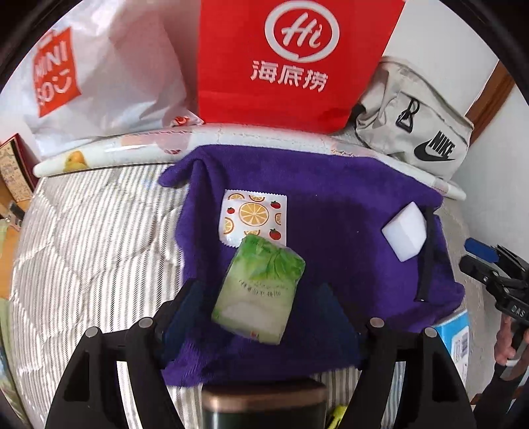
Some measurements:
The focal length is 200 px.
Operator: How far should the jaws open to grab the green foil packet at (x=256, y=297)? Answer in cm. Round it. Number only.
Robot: 5
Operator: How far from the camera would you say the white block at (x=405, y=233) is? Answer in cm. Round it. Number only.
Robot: 19
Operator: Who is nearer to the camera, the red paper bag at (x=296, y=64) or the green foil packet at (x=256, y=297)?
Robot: green foil packet
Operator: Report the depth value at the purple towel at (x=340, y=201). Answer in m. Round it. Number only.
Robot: 0.23
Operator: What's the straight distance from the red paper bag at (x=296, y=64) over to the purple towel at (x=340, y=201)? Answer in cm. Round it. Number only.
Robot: 18
